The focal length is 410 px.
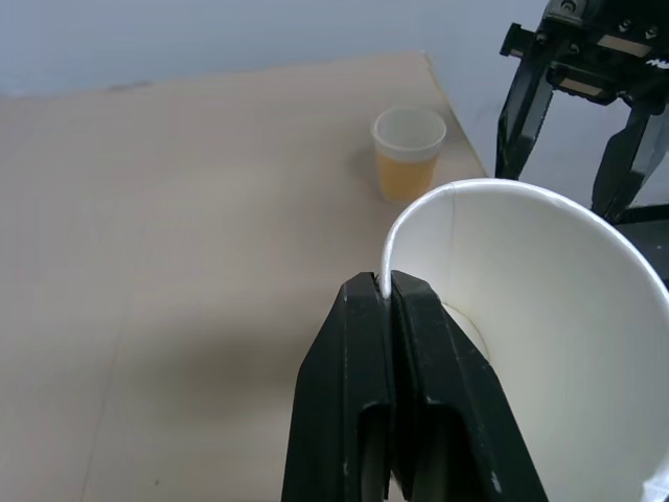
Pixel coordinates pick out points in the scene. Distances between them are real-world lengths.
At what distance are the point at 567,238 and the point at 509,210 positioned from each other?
0.59 inches

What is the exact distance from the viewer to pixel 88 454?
31.4 cm

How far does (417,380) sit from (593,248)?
63mm

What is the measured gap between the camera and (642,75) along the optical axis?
175mm

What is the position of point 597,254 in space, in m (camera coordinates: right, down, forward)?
(0.062, 0.000, 0.096)

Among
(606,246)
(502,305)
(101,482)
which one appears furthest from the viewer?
(101,482)

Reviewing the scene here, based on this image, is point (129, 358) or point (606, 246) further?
point (129, 358)

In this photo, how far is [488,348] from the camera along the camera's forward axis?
14.9 centimetres

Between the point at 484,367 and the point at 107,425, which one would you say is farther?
the point at 107,425

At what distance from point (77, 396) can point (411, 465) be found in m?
0.37

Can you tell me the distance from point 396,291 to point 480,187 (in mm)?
38

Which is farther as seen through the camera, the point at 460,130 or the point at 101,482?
the point at 460,130

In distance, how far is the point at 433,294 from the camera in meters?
0.08

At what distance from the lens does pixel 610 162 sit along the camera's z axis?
0.18 meters

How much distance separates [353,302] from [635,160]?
15.3cm

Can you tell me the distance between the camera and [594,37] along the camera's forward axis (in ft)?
0.56

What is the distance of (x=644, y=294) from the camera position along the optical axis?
88 millimetres

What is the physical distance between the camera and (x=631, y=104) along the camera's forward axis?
0.18 meters

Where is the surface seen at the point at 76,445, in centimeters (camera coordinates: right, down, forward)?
(-20.3, 15.0, 31.9)

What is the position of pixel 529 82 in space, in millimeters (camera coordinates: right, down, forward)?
(83, -74, 176)

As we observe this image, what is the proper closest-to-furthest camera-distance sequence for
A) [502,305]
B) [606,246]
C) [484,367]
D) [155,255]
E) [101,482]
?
[484,367]
[606,246]
[502,305]
[101,482]
[155,255]

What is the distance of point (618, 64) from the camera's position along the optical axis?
0.571ft
